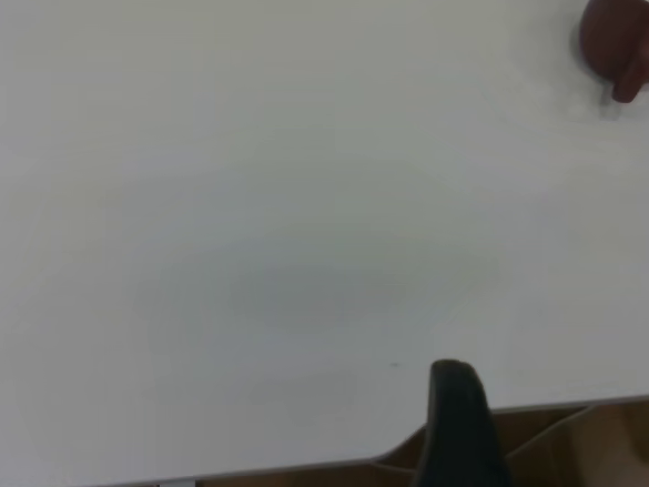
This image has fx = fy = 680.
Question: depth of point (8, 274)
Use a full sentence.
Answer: In this image, the depth of point (8, 274) is roughly 0.500 m.

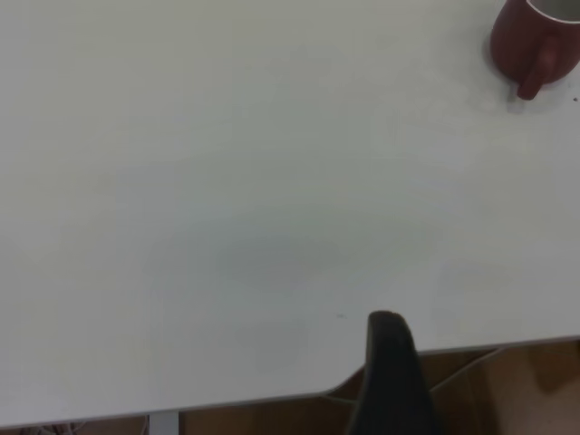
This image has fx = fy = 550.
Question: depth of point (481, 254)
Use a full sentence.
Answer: In this image, the depth of point (481, 254) is roughly 0.501 m.

